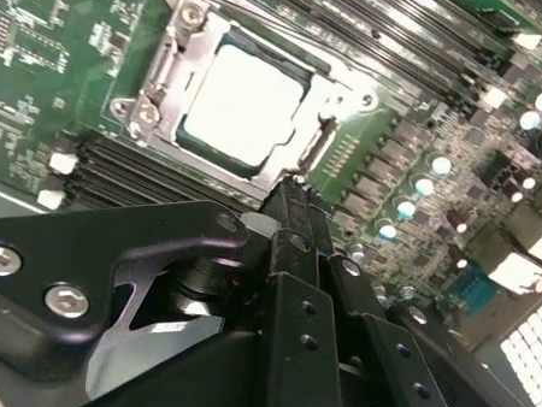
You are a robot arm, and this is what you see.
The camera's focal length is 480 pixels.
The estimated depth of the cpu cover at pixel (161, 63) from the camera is 20.1 centimetres.
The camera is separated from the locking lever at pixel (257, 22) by 19.7 centimetres.
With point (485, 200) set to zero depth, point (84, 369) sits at -16.9 centimetres.
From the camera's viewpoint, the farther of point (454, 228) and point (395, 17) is point (454, 228).
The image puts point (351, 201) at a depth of 23.1 centimetres.
